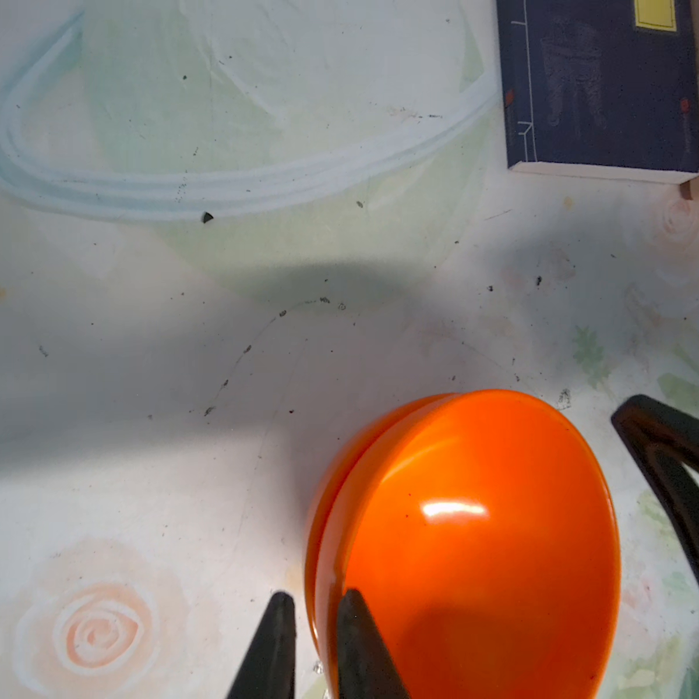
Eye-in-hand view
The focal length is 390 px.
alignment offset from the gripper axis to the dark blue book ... 15.8 centimetres right, 13.6 centimetres up
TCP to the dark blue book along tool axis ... 20.8 centimetres
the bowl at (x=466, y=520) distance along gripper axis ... 4.1 centimetres
